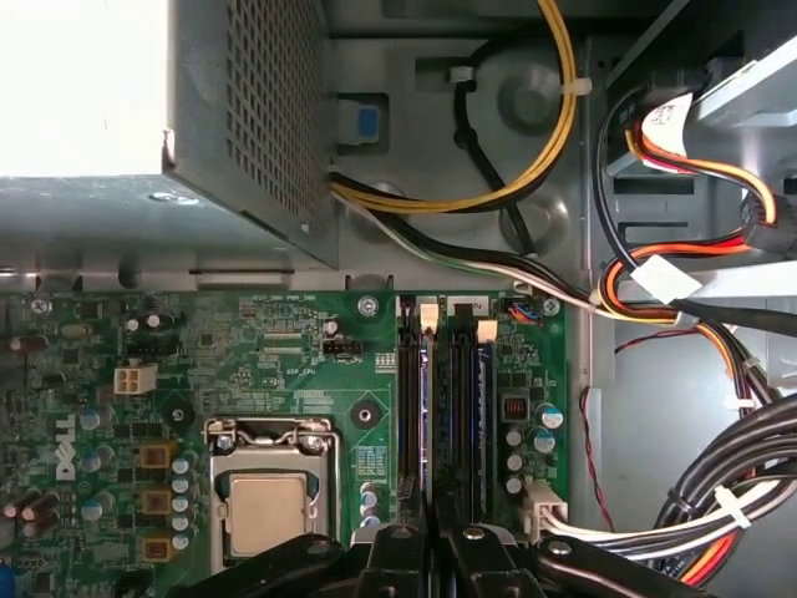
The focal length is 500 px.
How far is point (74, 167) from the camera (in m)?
0.056
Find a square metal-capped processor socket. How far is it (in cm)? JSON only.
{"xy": [268, 511], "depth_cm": 19.1}
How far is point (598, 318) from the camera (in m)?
0.200
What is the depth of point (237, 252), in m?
0.145
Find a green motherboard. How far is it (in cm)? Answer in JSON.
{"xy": [288, 361], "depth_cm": 19.8}
